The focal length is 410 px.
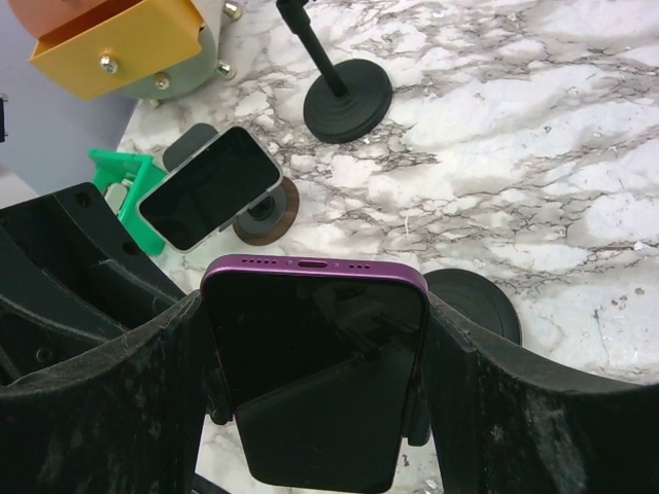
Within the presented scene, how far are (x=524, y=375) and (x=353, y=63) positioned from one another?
0.48 meters

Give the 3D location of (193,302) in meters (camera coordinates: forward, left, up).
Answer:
(0.129, 0.045, -0.017)

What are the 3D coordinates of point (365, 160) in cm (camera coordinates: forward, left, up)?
(45.7, -3.7, 10.2)

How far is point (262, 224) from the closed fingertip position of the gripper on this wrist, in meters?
0.34

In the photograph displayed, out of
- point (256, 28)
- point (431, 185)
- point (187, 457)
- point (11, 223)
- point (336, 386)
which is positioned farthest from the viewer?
point (256, 28)

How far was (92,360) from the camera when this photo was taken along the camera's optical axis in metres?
0.08

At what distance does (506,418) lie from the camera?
70 millimetres

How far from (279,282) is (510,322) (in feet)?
0.89

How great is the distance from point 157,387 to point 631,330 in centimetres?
34.2

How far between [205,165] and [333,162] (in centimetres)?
14.8

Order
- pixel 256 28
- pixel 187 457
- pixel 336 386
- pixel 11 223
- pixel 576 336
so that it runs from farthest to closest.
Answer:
pixel 256 28
pixel 576 336
pixel 11 223
pixel 336 386
pixel 187 457

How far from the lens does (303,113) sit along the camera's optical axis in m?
0.50

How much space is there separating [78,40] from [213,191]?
0.27 meters

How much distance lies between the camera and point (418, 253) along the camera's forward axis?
15.54 inches

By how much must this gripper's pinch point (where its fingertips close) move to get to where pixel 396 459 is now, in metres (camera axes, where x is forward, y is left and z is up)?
(0.007, -0.031, -0.062)

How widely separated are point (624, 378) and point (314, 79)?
466mm

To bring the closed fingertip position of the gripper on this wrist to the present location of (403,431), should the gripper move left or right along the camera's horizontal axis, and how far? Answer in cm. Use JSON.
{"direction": "right", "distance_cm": 3.2}

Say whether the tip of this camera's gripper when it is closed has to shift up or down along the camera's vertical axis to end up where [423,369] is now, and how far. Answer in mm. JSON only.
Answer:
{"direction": "down", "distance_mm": 21}

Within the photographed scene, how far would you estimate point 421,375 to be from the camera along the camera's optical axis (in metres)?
0.14

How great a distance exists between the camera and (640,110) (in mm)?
351

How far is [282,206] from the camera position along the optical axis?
1.557 feet

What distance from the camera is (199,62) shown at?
552 millimetres

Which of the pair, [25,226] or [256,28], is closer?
[25,226]

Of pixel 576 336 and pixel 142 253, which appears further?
pixel 576 336

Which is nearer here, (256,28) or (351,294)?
(351,294)

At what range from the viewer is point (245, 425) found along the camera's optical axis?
151 millimetres

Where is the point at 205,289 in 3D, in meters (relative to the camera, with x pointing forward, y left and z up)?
(0.123, 0.039, -0.012)
